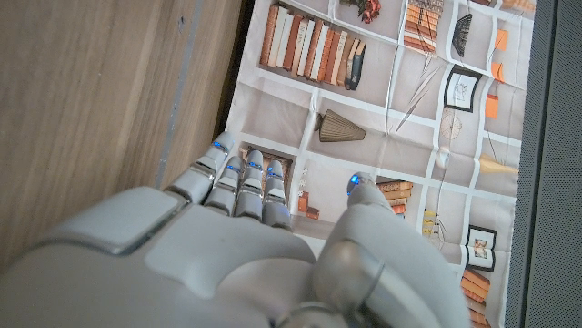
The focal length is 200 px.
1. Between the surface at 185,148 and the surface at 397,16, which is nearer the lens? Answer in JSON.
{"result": "surface at 185,148"}
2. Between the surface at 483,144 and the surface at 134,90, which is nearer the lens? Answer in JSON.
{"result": "surface at 134,90"}
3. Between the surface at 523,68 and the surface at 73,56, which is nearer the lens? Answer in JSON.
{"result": "surface at 73,56"}
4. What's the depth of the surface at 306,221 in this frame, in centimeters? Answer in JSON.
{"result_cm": 49.1}
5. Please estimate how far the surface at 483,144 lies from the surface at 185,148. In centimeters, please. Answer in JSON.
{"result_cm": 76.4}
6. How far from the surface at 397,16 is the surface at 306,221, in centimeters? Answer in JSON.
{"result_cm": 56.1}
